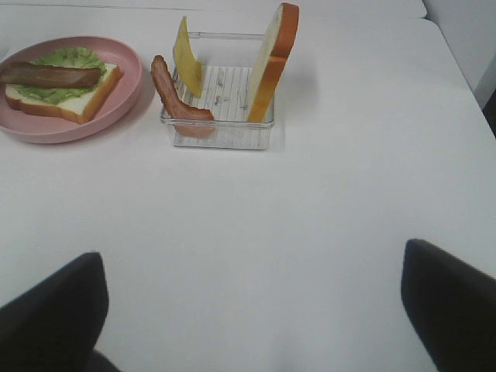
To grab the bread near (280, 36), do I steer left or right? right
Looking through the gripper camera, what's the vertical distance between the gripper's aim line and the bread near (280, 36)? up by 59 millimeters
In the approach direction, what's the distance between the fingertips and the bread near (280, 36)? 338 millimeters
